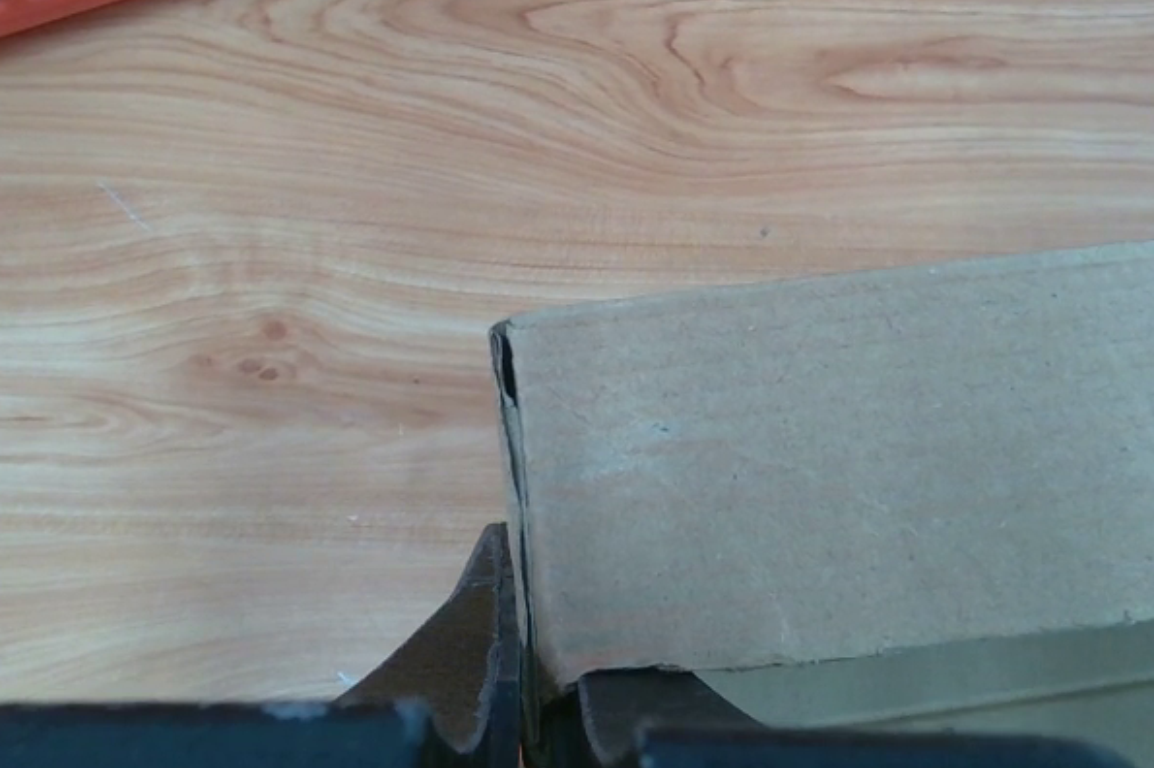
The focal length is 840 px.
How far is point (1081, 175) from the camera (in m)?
0.21
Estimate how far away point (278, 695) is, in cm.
18.2
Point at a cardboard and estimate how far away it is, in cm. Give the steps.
Position in the image: (858, 464)
Edges: (919, 268), (959, 639)
Span in pixels = sqrt((959 - 919)**2 + (639 - 268)**2) = 373 px
Physical span ~ 5.0 cm
Distance = focal length * physical span / span in pixels = 840 * 5.0 / 373 = 11.3 cm
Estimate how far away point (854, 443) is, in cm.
10.6
